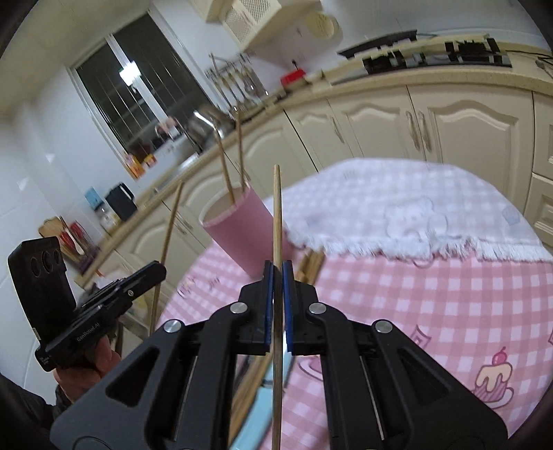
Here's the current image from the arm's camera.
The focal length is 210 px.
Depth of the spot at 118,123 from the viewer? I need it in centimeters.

The depth is 126.2 centimeters.

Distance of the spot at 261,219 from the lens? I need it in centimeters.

It's 26.1 centimeters away.

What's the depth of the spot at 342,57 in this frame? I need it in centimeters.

Its depth is about 112.9 centimeters.

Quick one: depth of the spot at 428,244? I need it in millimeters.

The depth is 178 millimeters.

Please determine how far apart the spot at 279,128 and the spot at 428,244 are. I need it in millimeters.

Somewhere around 1159 millimeters.

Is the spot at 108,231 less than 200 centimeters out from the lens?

Yes

